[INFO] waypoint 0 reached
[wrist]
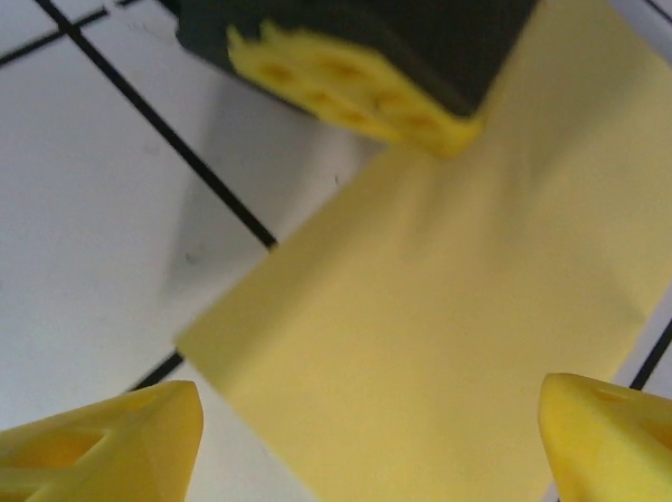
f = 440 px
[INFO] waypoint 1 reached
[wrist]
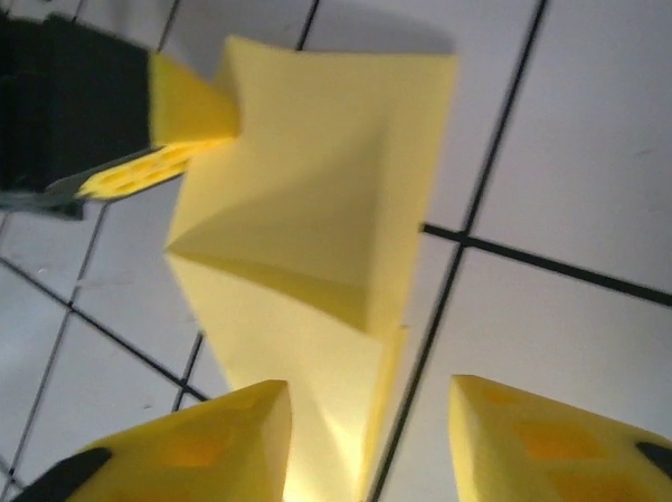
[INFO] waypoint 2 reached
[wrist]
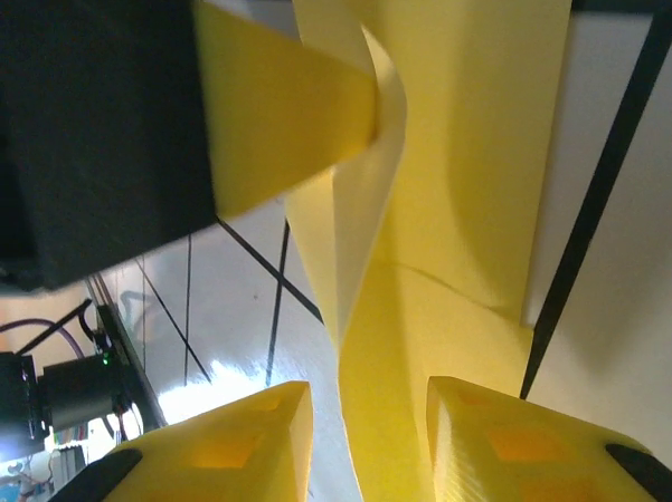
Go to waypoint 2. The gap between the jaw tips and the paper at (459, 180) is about 5.3 cm.
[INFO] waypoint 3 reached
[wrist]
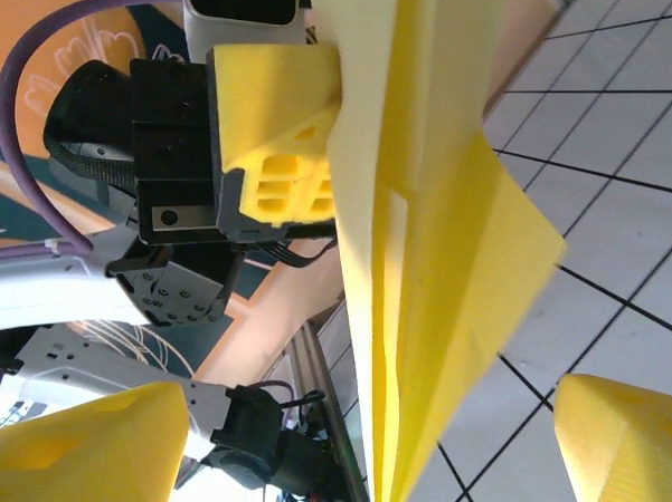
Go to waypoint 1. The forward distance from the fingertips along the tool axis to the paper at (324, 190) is 9.5 cm.
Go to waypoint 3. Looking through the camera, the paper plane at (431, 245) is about 8.9 cm away.
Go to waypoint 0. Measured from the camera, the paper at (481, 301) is 13.3 cm away.
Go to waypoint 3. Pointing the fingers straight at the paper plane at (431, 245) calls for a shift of 1.3 cm to the right and 3.1 cm up.
